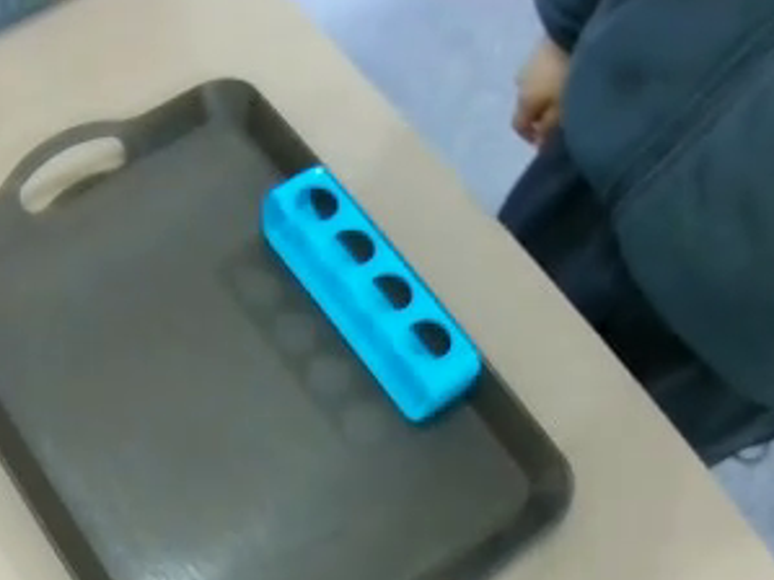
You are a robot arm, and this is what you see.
What would the low blue rack measure tip to tip? Answer in a sentence. Answer: Lengthwise, the low blue rack comes in at around 0.173 m.
How far is the black tray at (221, 472) away from the low blue rack at (330, 244)? Answer in a sentence. Answer: The distance of the black tray at (221, 472) from the low blue rack at (330, 244) is about 0.155 m.
